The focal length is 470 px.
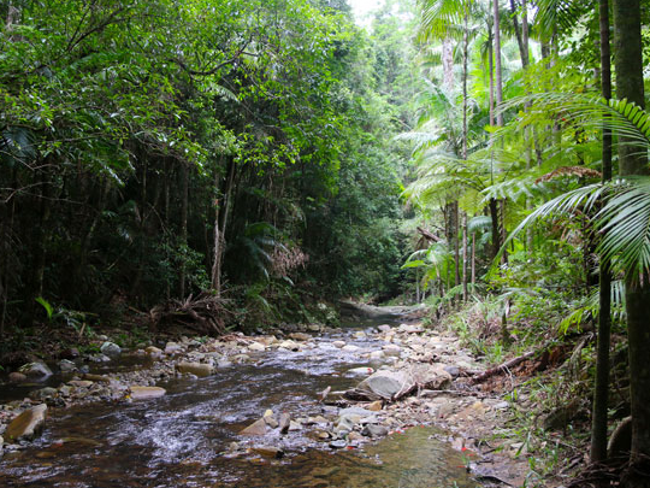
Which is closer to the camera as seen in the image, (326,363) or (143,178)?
(326,363)

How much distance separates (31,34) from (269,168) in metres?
10.3

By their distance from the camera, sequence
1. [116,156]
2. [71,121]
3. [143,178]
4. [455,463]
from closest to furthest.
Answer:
1. [455,463]
2. [71,121]
3. [116,156]
4. [143,178]

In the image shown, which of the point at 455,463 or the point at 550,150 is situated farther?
the point at 550,150

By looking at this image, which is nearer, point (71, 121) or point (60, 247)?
point (71, 121)

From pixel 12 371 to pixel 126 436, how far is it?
141 inches

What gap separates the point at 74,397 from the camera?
5716 mm

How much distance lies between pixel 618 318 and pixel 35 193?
29.5ft

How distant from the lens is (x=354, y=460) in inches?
149

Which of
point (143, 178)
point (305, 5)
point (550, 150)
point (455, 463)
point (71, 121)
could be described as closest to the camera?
point (455, 463)

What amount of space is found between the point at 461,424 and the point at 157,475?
2772 millimetres

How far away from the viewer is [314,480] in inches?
134

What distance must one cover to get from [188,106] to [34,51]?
6106 mm

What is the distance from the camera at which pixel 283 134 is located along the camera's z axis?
1368cm

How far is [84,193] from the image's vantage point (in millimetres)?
9974

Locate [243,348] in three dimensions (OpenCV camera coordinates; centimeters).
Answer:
(-180, 231, 1025)

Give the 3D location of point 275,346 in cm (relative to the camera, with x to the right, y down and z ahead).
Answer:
(-117, 238, 1080)

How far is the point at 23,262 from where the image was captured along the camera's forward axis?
27.8 feet

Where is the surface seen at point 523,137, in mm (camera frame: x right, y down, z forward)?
(2642, -1416, 6324)

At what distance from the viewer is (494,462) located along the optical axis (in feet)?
11.6

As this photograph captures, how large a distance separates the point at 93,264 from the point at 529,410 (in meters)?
10.1

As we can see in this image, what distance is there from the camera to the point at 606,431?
8.29 ft

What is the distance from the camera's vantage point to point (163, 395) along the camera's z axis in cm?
612
